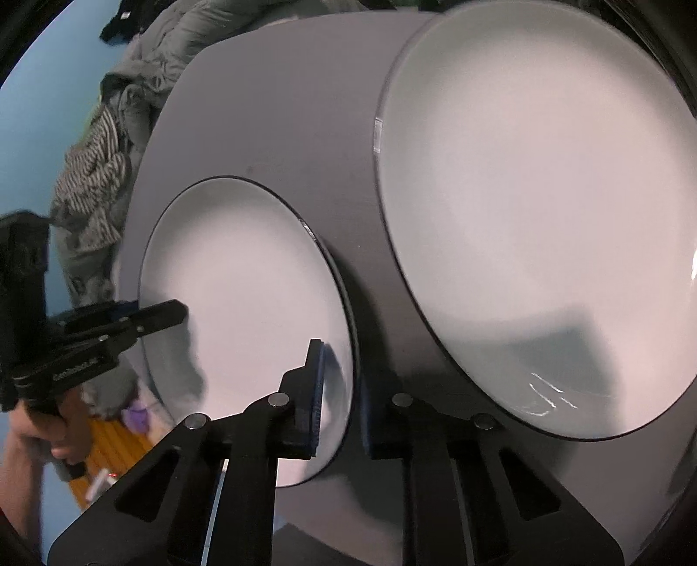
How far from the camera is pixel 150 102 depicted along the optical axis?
1.951 ft

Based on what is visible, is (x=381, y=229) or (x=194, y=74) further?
(x=194, y=74)

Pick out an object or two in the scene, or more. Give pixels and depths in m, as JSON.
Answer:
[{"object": "large white dish", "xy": [544, 209], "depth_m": 0.082}, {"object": "counter", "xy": [279, 109], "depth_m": 0.147}]

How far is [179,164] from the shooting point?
19.2 cm

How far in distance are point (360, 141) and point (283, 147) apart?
0.050m

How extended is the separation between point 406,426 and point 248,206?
0.123m

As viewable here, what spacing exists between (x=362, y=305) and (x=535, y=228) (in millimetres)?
87

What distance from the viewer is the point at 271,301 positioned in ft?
0.465

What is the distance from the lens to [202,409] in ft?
0.526

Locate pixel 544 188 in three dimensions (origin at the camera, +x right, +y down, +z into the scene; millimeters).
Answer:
(85, -38, 80)

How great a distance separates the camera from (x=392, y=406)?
75mm

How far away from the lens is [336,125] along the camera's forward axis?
13.0cm

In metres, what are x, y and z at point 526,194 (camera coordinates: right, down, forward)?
(0.076, -0.035, 0.084)

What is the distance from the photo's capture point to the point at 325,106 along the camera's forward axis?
0.436ft

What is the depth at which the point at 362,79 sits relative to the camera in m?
0.122

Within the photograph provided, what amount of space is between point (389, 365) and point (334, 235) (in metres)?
0.069

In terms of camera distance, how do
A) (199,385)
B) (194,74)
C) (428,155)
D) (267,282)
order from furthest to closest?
1. (194,74)
2. (199,385)
3. (267,282)
4. (428,155)

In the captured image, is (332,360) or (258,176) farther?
(258,176)
